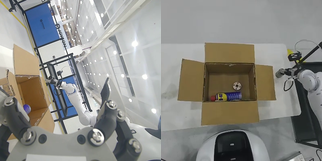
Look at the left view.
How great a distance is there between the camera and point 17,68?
308mm

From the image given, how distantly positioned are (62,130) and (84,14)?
6224 mm

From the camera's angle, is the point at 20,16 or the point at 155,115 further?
the point at 155,115

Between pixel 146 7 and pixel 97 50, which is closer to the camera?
pixel 146 7

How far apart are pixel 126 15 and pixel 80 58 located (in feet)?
10.977

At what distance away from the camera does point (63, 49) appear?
3240 millimetres

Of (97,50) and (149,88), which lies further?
(97,50)

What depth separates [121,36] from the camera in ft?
16.714

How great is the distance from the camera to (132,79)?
5.243 metres

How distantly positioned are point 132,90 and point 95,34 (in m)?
3.816

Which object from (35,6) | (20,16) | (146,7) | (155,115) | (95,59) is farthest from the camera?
(95,59)

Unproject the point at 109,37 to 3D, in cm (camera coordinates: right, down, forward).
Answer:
(171.6, -252.2, 554.5)

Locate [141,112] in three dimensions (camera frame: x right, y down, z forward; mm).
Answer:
(3112, 1651, 5227)

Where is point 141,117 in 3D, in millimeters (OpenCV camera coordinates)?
(3041, 1864, 5166)

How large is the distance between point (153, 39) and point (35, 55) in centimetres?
491.8

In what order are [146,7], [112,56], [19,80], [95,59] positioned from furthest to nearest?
[95,59] > [112,56] > [146,7] > [19,80]

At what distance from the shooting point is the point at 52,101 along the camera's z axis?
336.9 cm

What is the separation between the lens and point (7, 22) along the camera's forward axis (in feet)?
5.589

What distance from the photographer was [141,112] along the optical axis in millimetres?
5267

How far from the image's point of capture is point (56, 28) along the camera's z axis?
314.9 centimetres

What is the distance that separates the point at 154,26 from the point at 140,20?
676 millimetres

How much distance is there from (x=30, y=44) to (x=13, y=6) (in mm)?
1164

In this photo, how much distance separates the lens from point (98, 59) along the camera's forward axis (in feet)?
21.305
